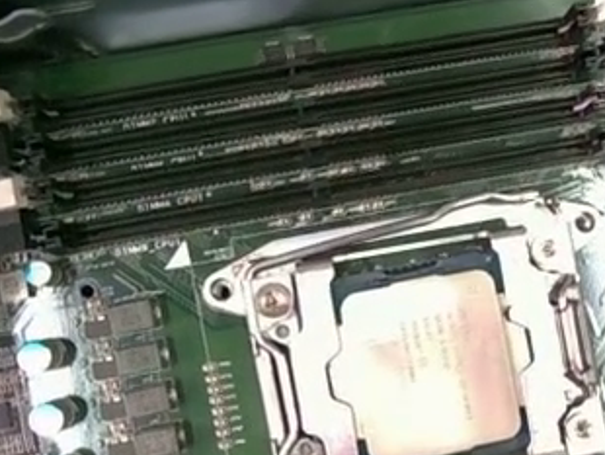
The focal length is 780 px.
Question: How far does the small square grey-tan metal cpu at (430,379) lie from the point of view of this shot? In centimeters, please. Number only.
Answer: 18.4

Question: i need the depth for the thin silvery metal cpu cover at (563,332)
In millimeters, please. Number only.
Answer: 186

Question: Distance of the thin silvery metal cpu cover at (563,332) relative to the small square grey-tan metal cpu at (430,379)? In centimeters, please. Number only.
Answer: 3.6

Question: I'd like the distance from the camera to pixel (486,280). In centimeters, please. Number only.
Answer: 18.6

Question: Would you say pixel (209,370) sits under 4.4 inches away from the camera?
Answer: nope

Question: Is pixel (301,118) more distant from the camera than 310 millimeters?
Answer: nope

